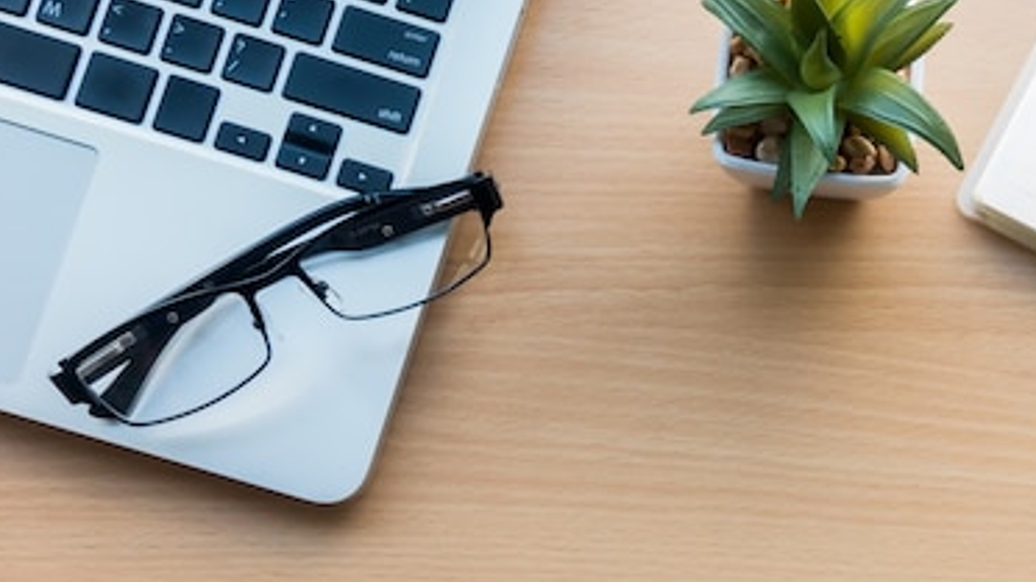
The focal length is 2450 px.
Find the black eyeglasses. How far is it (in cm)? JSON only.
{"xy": [232, 313], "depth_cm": 72.7}
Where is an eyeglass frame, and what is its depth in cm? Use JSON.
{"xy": [263, 274], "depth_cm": 71.7}
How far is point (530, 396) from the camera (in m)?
0.750
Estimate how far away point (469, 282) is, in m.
0.748
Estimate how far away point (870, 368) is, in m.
0.756
